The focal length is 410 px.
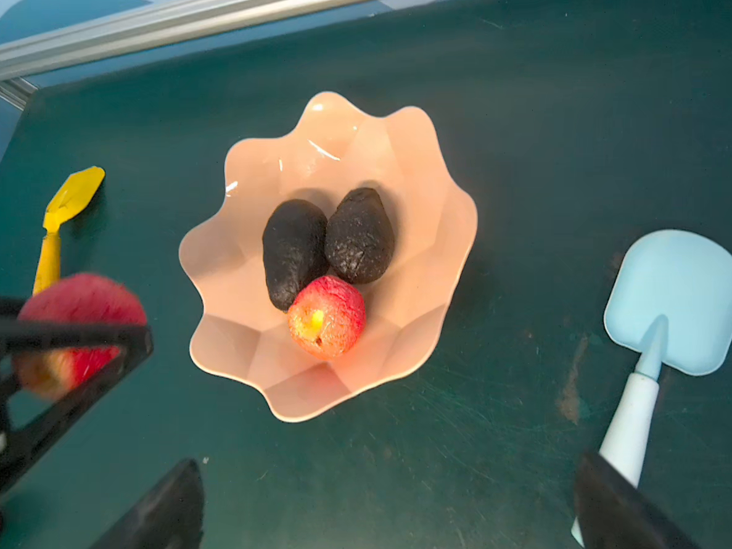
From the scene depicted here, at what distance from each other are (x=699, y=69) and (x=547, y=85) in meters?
0.117

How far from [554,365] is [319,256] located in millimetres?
198

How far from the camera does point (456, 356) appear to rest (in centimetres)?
33.1

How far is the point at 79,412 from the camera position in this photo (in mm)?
186

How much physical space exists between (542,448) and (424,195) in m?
0.197

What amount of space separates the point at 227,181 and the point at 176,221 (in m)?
0.133

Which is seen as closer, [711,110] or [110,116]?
[711,110]

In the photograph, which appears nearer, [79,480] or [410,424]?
[410,424]

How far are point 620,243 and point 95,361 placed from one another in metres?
0.348

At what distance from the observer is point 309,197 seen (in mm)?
393

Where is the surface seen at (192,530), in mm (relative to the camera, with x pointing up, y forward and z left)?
(-54, 96, 39)

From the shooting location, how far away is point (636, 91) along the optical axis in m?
0.349

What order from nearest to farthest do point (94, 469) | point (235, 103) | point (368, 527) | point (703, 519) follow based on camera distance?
point (703, 519) → point (368, 527) → point (94, 469) → point (235, 103)

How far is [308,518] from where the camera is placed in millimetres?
330

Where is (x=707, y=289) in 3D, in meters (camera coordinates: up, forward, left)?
(-0.009, 0.277, -0.231)

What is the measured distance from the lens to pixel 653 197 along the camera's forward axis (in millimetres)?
318

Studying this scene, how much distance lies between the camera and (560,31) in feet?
1.288

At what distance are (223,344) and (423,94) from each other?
0.296 metres

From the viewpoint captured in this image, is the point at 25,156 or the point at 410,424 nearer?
the point at 410,424

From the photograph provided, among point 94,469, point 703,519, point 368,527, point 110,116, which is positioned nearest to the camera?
point 703,519

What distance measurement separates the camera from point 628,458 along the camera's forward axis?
0.862 feet

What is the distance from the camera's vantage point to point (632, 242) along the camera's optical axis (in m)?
0.313

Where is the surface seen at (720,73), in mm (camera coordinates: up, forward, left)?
(153, 330, -291)
